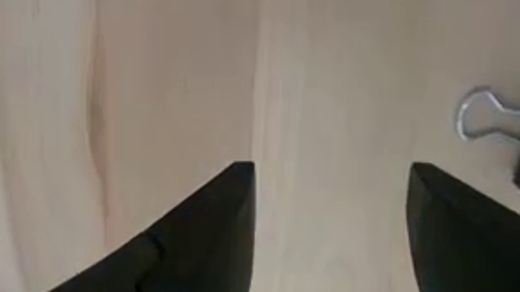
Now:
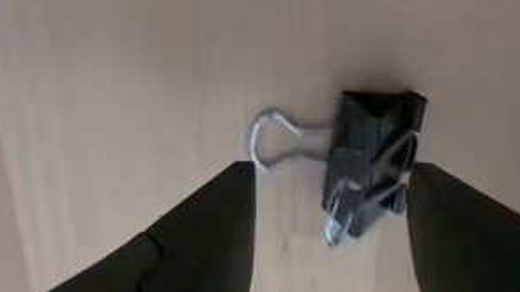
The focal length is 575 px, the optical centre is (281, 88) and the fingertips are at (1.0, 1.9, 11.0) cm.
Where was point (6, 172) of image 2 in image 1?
[253, 109]
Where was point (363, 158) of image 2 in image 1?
out of view
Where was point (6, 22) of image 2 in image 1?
out of view
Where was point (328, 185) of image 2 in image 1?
out of view
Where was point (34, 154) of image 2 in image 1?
[277, 101]
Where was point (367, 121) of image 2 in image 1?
out of view
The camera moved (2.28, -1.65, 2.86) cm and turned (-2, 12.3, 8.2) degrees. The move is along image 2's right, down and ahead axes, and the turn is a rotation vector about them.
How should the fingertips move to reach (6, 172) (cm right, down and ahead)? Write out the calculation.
Match in image 1: (253, 109)
Lens distortion: small
Without the rotation = (253, 109) rotated by (2, -12.3, -8.2) degrees = (128, 102)
Disparity in x = 128 - 6 = 122 px
Pixels from centre = 128 - 281 = -153 px
Depth = (focal length × move right - pixels from centre × move ahead) / disparity = (575 × 2.28 - (-153) × 2.86) / 122 = (1311 - (-437.58)) / 122 = 1748.58 / 122 = 14.3 cm
Right of the camera = (x - centre x) × depth / focal length = (6 - 281) × 14.3 / 575 = -6.8 cm
Down from the camera = (y - centre y) × depth / focal length = (172 - 88) × 14.3 / 575 = 2.1 cm
Offset = (right, down, depth) - fingertips = (-6.8, 2.1, 14.3) - (1.0, 1.9, 11.0) = (-7.8, 0.2, 3.3) cm
Is that point where the fingertips would close? no
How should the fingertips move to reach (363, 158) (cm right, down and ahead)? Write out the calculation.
Match in image 1: out of view, so can't triangulate
Estimated depth ≈ 14.1 cm
Right of the camera = (x - centre x) × depth / focal length = (363 - 281) × 14.1 / 575 = 2.0 cm
Down from the camera = (y - centre y) × depth / focal length = (158 - 88) × 14.1 / 575 = 1.7 cm
Offset = (right, down, depth) - fingertips = (2.0, 1.7, 14.1) - (1.0, 1.9, 11.0) = (1.0, -0.2, 3.1) cm
Is that point where the fingertips would close? no
